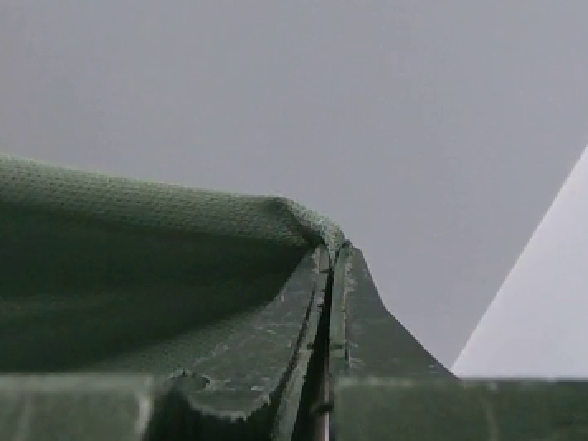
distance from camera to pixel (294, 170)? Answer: The distance from the camera to pixel (294, 170) is 31.9 inches.
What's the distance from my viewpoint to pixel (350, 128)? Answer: In this image, the depth of pixel (350, 128) is roughly 30.8 inches.
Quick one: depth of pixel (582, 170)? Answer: Pixel (582, 170) appears at a camera distance of 29.5 inches.
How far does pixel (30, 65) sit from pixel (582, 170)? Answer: The estimated distance from pixel (30, 65) to pixel (582, 170) is 26.5 inches.
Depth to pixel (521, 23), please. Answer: Looking through the camera, pixel (521, 23) is about 28.1 inches away.
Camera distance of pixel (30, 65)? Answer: Measured from the camera, pixel (30, 65) is 31.3 inches away.
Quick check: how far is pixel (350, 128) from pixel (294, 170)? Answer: The Euclidean distance from pixel (350, 128) to pixel (294, 170) measures 3.5 inches.
